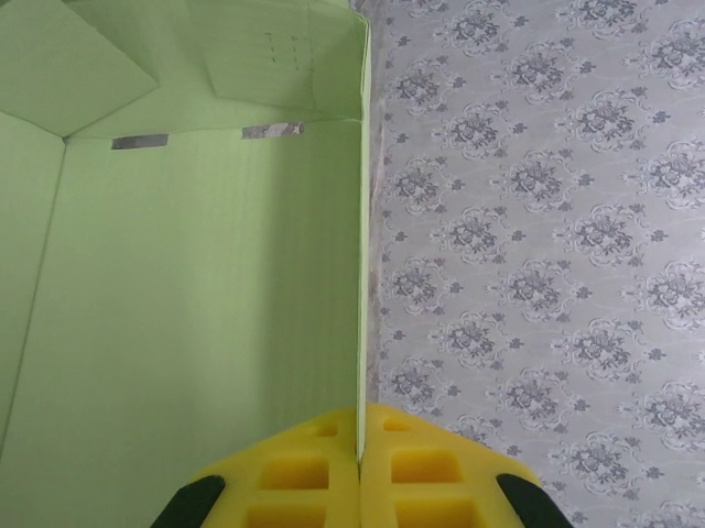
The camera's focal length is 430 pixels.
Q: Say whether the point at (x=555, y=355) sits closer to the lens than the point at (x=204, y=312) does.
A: No
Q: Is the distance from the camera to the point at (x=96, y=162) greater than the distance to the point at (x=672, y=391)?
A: No
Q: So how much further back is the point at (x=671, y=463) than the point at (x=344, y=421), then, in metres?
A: 0.333
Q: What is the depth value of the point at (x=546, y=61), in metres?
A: 0.455
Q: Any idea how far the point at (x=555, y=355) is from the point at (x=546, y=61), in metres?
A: 0.314
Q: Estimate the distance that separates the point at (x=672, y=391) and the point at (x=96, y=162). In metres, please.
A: 0.507
